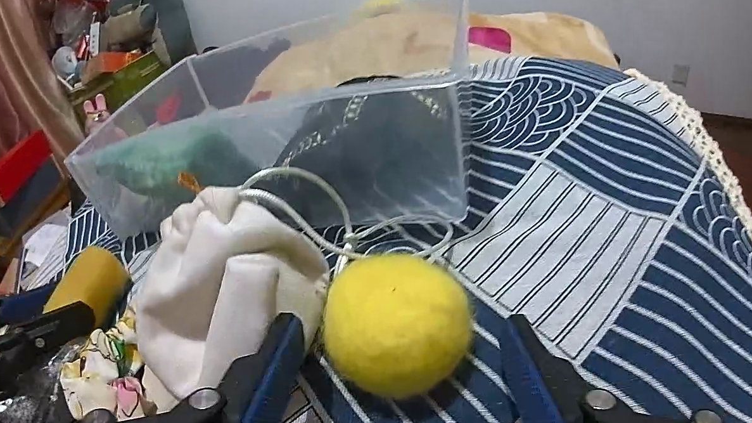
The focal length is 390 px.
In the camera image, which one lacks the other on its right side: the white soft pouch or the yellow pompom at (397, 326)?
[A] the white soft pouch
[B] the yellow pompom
B

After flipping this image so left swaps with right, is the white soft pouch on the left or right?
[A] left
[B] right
B

